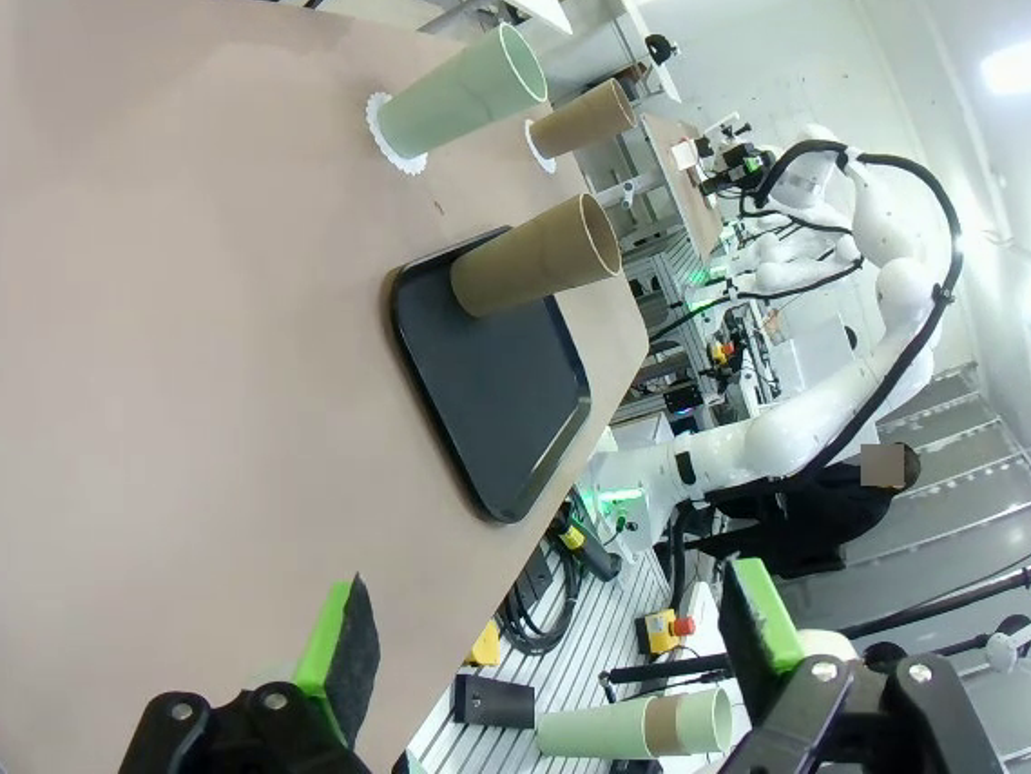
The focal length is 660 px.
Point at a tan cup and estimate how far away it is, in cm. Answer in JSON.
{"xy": [562, 249], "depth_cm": 59.4}
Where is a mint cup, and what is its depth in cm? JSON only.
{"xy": [495, 80], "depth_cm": 57.7}
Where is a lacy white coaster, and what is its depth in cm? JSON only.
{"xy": [410, 165], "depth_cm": 66.2}
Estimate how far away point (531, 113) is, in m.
1.076
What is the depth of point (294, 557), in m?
0.388
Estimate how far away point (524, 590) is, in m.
0.841
